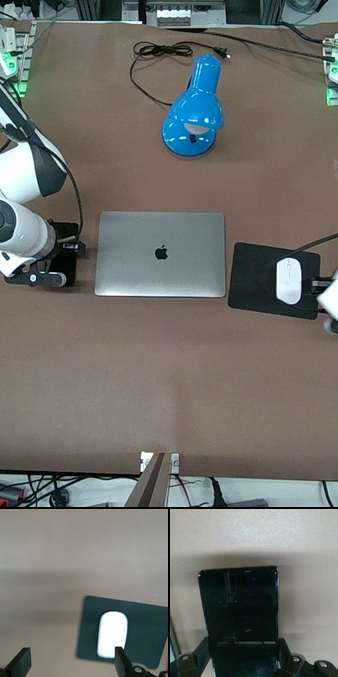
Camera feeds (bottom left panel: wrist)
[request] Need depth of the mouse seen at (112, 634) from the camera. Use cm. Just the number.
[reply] 30.9
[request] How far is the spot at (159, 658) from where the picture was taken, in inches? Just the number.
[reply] 13.5
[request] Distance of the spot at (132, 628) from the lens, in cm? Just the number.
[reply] 32.8
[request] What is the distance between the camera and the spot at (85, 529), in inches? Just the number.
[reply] 11.3
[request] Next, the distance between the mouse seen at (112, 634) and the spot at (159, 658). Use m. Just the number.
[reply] 0.143
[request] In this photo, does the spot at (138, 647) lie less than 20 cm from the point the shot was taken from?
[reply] Nope.
